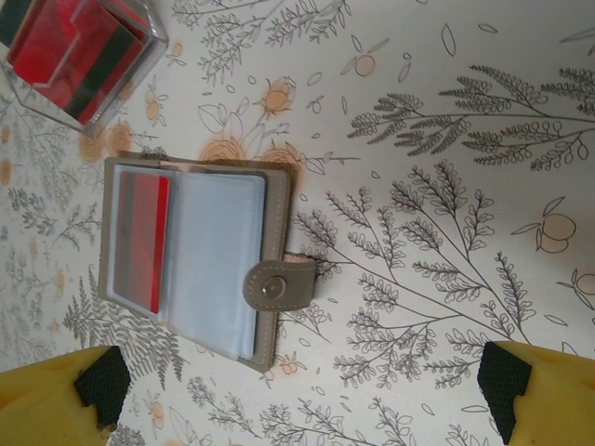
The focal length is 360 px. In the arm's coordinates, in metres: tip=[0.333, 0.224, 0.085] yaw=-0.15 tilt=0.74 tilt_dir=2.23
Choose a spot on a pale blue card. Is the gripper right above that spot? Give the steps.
Pale blue card: pixel (216, 255)
Where the gripper would land: (396, 312)
Error right in the image ≈ -0.092 m
Error up in the image ≈ 0.024 m
Image right, in the arm's axes = (cos(yaw), sin(yaw)) = (cos(-0.15), sin(-0.15)) = (0.989, -0.149)
Image up, in the arm's axes = (-sin(yaw), cos(yaw)) = (0.149, 0.989)
Move = error right * image right + error up * image up = -0.092 * (0.989, -0.149) + 0.024 * (0.149, 0.989) = (-0.087, 0.037) m
Target = tip + move = (0.333, 0.224) + (-0.087, 0.037) = (0.246, 0.261) m
Distance to move = sqrt((-0.087)^2 + 0.037^2) = 0.095 m
Lined up (within 0.02 m)? 0.095 >= 0.02, so no
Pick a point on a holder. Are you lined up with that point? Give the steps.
Holder: pixel (191, 255)
Where the gripper would land: (396, 312)
Error right in the image ≈ -0.114 m
Error up in the image ≈ 0.023 m
Image right, in the arm's axes = (cos(yaw), sin(yaw)) = (cos(-0.15), sin(-0.15)) = (0.989, -0.149)
Image up, in the arm's axes = (-sin(yaw), cos(yaw)) = (0.149, 0.989)
Move = error right * image right + error up * image up = -0.114 * (0.989, -0.149) + 0.023 * (0.149, 0.989) = (-0.109, 0.040) m
Target = tip + move = (0.333, 0.224) + (-0.109, 0.040) = (0.224, 0.264) m
Distance to move = sqrt((-0.109)^2 + 0.040^2) = 0.116 m
Lined up (within 0.02 m)? 0.116 >= 0.02, so no
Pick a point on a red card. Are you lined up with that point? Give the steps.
Red card: pixel (149, 242)
Where the gripper would land: (396, 312)
Error right in the image ≈ -0.154 m
Error up in the image ≈ 0.031 m
Image right, in the arm's axes = (cos(yaw), sin(yaw)) = (cos(-0.15), sin(-0.15)) = (0.989, -0.149)
Image up, in the arm's axes = (-sin(yaw), cos(yaw)) = (0.149, 0.989)
Move = error right * image right + error up * image up = -0.154 * (0.989, -0.149) + 0.031 * (0.149, 0.989) = (-0.148, 0.054) m
Target = tip + move = (0.333, 0.224) + (-0.148, 0.054) = (0.185, 0.278) m
Distance to move = sqrt((-0.148)^2 + 0.054^2) = 0.158 m
Lined up (within 0.02 m)? 0.158 >= 0.02, so no
